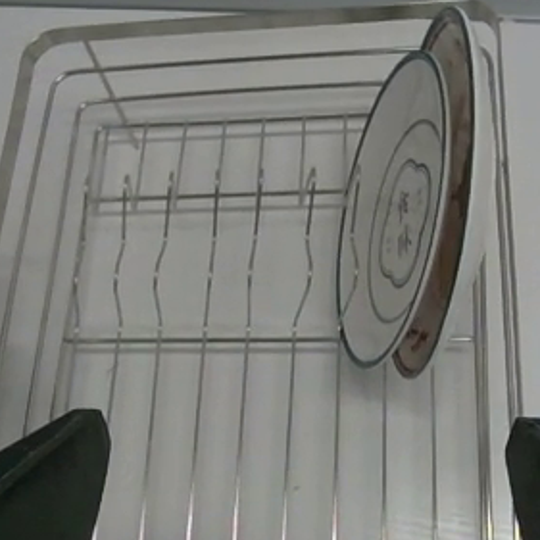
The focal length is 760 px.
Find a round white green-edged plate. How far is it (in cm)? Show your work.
Pixel: (398, 177)
Opposite edges: (360, 363), (425, 53)
Apparent span = sqrt((425 - 360)^2 + (363 - 53)^2) = 317 px
Actual span ≈ 17.8 cm
Depth = focal length * actual span / apparent span = 760 * 17.8 / 317 = 42.7 cm
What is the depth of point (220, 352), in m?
0.520
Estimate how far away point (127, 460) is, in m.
0.503
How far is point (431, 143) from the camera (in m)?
0.388
